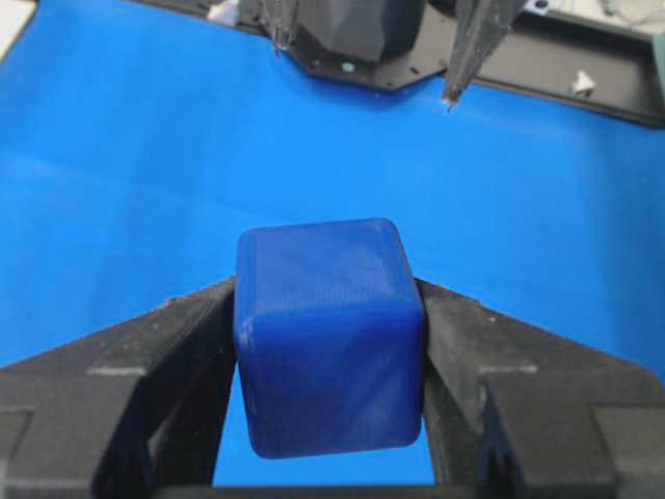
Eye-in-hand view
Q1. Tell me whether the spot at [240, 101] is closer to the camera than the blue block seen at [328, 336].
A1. no

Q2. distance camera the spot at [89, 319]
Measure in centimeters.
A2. 47.2

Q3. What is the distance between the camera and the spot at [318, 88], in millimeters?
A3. 658

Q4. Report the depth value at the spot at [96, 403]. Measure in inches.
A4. 3.2

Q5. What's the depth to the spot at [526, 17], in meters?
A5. 0.787

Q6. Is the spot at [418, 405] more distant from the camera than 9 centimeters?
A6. yes

